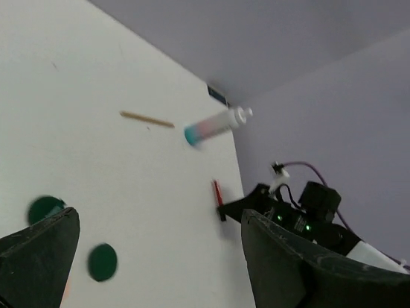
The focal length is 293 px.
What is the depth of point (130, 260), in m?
0.46
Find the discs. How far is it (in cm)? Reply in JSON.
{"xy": [102, 262], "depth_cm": 41.6}
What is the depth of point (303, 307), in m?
0.08
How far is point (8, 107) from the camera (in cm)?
36.6
